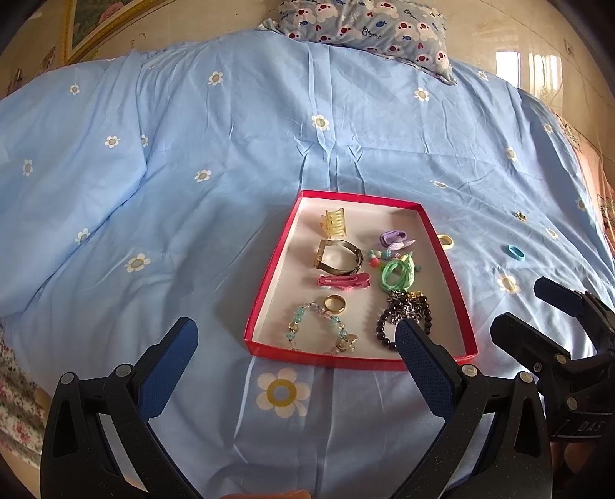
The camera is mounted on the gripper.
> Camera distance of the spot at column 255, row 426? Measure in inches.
6.1 in from the camera.
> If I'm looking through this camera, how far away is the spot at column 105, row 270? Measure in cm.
It's 32.3 cm away.
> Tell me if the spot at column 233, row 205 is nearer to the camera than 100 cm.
yes
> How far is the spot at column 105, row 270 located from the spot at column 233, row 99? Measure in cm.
I get 51.5 cm.
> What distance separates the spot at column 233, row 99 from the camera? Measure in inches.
It's roughly 20.6 in from the lens.
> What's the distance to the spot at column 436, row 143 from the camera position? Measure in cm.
Roughly 50.7 cm.
